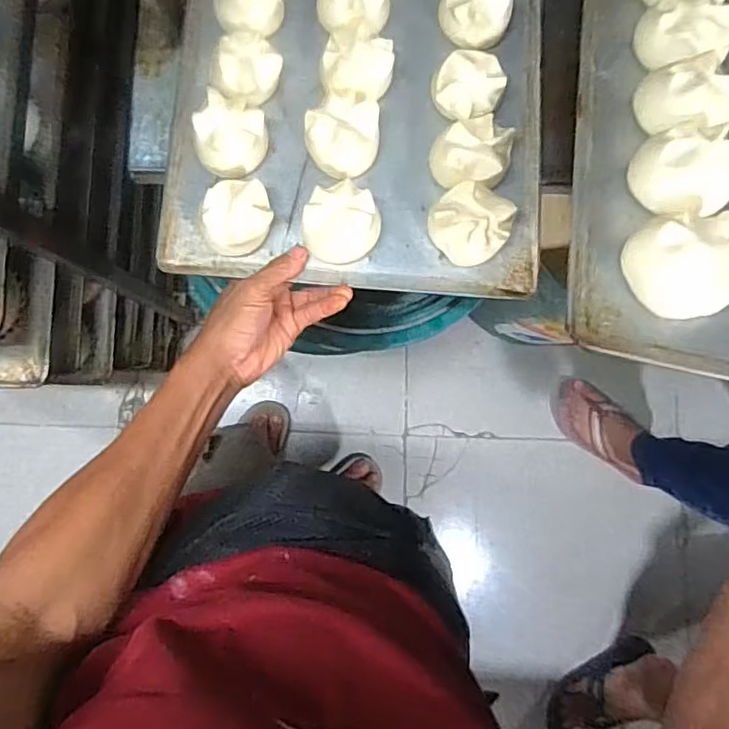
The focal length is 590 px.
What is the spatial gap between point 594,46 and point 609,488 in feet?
3.457

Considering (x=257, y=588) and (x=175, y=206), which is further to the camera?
(x=175, y=206)

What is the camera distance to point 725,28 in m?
0.437

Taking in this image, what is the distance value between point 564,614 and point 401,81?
1.197 meters

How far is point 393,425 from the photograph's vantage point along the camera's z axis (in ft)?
4.391

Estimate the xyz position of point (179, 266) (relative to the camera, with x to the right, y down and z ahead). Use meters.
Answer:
(-0.159, -0.086, 0.489)

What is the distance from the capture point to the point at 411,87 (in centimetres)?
53.5

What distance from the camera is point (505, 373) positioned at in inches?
53.50

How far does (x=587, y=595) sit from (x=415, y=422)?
1.642 feet

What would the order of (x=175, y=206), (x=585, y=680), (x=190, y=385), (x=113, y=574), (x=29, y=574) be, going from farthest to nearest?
(x=585, y=680) > (x=175, y=206) > (x=190, y=385) > (x=113, y=574) > (x=29, y=574)

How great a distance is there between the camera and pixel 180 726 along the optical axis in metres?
0.247

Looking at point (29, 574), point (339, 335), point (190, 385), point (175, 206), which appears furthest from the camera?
point (339, 335)

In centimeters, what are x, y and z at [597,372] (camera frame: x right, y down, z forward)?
(49.7, 0.6, 134.8)

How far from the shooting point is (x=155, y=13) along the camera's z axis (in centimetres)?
51.9

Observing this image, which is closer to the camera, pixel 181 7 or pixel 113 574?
pixel 113 574

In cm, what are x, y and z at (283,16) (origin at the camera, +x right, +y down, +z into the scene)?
(-7.5, -31.9, 50.6)

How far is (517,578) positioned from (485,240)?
3.470 ft

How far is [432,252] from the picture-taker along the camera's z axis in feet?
1.696

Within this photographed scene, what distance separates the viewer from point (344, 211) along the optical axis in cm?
47.0

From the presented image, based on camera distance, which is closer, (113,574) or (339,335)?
(113,574)

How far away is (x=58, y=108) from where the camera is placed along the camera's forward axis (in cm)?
64.3

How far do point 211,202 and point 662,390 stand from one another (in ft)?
4.071

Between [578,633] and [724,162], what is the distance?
3.926 feet
